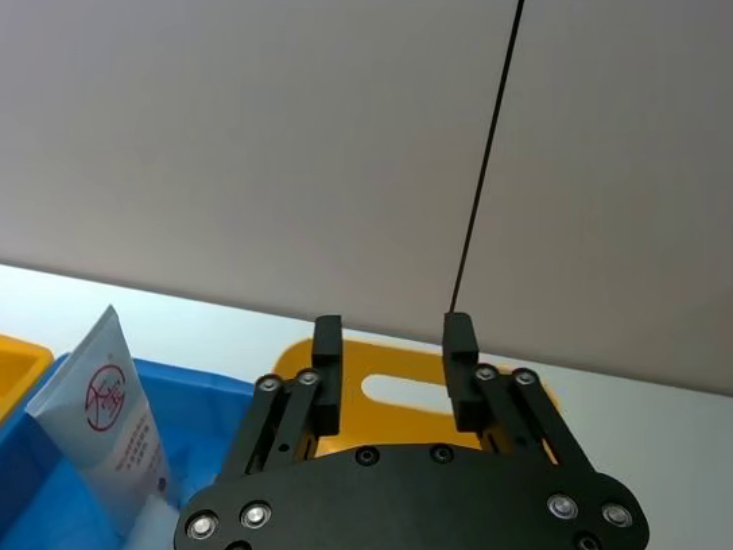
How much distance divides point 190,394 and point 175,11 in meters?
0.28

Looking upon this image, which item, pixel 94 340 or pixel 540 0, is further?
pixel 540 0

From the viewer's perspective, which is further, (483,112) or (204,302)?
(204,302)

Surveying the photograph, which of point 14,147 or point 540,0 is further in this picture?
point 14,147

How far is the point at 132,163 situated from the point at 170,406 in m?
0.22

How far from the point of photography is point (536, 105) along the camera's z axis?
15.07 inches

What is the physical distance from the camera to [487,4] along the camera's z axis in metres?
0.35

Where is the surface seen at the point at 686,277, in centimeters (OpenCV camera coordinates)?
(27.9, 0.2, 45.4)

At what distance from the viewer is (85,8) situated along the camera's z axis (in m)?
0.39

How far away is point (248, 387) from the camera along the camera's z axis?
15.85 inches

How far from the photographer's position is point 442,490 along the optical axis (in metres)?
0.11

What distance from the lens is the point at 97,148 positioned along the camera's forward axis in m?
0.47

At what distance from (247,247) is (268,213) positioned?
0.166ft

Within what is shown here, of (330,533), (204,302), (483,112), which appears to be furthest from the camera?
(204,302)

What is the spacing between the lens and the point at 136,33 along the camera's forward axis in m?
0.40

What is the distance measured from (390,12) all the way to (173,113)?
0.20 meters

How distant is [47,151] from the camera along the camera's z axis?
483mm

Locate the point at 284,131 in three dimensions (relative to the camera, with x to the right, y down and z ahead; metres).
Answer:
(-0.066, -0.116, 0.429)

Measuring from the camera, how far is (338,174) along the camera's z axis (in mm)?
447

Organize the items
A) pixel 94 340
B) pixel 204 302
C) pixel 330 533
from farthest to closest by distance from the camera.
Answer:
pixel 204 302 → pixel 94 340 → pixel 330 533

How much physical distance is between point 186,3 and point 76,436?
298 millimetres

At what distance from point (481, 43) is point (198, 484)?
15.19 inches

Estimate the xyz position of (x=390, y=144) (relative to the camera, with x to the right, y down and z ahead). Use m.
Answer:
(0.019, -0.103, 0.422)
